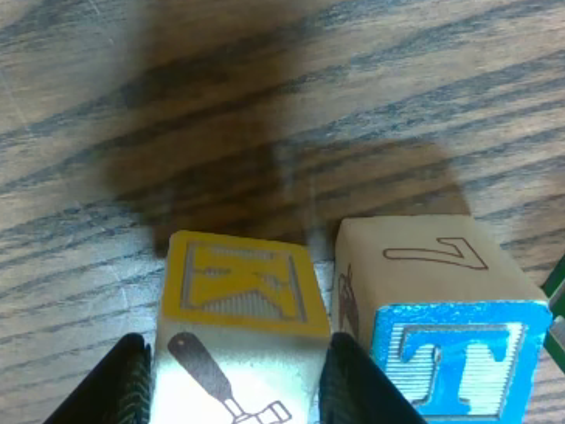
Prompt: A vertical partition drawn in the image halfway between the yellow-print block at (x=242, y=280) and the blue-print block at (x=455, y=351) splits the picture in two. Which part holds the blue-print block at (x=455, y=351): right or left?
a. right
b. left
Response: a

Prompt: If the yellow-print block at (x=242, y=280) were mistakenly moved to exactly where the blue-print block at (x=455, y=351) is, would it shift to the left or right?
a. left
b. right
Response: b

